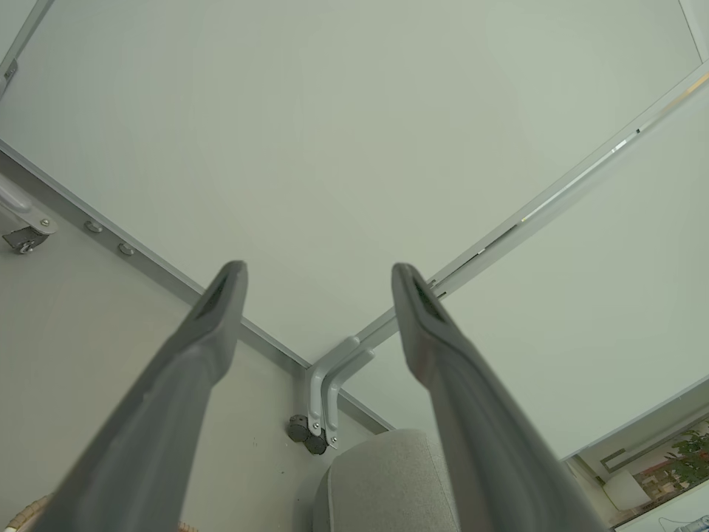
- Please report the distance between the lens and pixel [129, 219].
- 730 mm from the camera.
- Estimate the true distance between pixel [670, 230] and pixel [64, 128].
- That's roughly 1416 mm.
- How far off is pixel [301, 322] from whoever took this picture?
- About 952 mm.
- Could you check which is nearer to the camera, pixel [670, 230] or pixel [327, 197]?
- Looks like pixel [327, 197].
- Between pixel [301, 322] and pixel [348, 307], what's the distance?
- Straight line: 131 mm.
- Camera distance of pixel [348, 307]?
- Its depth is about 953 mm.
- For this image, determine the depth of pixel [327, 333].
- I'd estimate 986 mm.
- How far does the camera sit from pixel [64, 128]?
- Looks like 615 mm.
